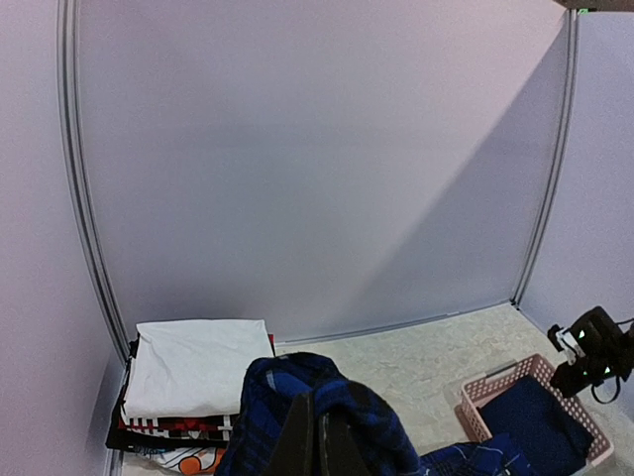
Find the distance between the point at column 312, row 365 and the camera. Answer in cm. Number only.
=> 11.2
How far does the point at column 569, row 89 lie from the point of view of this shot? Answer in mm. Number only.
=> 711
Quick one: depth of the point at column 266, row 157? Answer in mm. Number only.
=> 626
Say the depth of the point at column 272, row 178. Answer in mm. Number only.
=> 646
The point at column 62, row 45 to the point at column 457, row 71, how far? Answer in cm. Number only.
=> 78.6
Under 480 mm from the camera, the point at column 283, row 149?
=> no
